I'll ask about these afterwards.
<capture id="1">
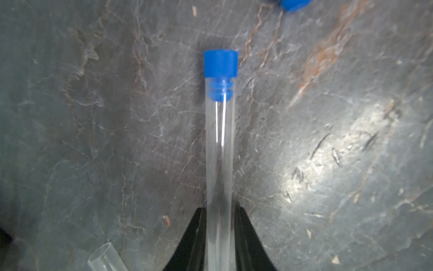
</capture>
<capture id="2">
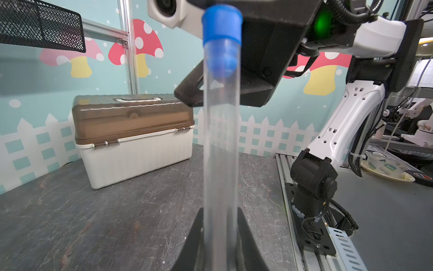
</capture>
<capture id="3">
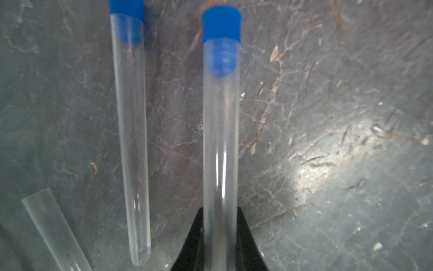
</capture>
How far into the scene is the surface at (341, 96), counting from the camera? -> Approx. 7.3 cm
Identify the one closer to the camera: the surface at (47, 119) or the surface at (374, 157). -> The surface at (374, 157)
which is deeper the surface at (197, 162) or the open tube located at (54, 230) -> The open tube located at (54, 230)
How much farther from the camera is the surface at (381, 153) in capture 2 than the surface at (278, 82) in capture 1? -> 63.9 cm
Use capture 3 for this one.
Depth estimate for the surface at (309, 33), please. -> Approx. 7.1 cm
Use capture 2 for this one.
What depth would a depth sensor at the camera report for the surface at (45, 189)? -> Approx. 40.6 cm
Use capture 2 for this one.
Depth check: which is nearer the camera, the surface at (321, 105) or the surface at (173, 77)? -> The surface at (321, 105)
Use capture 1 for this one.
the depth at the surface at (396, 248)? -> Approx. 8.6 cm
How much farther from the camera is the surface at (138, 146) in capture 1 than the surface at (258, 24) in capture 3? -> 2.1 cm
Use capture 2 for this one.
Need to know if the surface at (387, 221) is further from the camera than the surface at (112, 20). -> Nope
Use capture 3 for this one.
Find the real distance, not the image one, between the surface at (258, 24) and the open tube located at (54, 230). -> Approx. 21.9 cm
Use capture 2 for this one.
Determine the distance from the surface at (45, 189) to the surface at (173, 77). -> Approx. 55.8 cm
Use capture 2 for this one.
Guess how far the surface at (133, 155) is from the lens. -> Approx. 44.2 cm
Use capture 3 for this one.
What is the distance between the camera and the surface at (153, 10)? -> Approx. 8.3 cm
